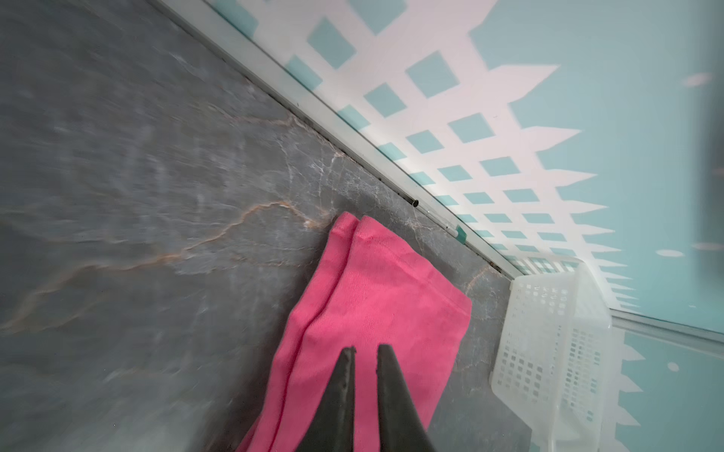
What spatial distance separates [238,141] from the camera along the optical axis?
0.19 metres

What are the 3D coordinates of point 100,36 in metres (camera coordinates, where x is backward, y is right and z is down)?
(-0.143, -0.150, -0.097)

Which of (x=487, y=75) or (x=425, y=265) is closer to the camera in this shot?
(x=487, y=75)

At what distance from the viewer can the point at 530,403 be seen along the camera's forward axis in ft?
1.21

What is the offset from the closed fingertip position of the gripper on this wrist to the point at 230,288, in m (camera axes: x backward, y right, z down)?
(-0.090, -0.099, -0.003)

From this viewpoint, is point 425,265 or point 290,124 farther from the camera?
point 425,265

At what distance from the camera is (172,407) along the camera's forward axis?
0.544 feet

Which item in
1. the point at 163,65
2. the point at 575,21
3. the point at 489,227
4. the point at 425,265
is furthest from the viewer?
the point at 489,227

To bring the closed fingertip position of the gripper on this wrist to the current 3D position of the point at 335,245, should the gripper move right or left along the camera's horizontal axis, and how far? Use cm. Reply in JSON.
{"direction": "left", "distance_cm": 2.7}

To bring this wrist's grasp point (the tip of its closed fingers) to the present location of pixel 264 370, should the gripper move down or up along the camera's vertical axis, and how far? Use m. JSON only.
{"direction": "down", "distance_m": 0.062}

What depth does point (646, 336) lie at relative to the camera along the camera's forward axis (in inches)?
21.89

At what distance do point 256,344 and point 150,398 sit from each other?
0.214 ft

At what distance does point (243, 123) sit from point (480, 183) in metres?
0.25

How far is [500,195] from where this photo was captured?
0.30m

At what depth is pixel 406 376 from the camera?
0.27 m

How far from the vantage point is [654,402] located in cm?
51.7

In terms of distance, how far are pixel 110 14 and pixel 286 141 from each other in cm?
11.5

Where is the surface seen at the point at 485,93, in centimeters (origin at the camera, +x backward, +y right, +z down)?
(-18.3, 8.6, -8.5)

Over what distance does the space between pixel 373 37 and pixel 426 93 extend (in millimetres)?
56

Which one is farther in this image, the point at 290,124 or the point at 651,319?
the point at 651,319

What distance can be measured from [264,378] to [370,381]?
95 millimetres

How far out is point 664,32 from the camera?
0.392 feet

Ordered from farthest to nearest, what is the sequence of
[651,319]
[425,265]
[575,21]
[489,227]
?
[651,319] → [489,227] → [425,265] → [575,21]

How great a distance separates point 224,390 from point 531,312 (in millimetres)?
446

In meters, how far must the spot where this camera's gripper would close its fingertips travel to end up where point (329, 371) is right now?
0.13

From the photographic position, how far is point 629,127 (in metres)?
0.17

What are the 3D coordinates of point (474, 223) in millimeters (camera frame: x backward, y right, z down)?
(-404, 173, 6)
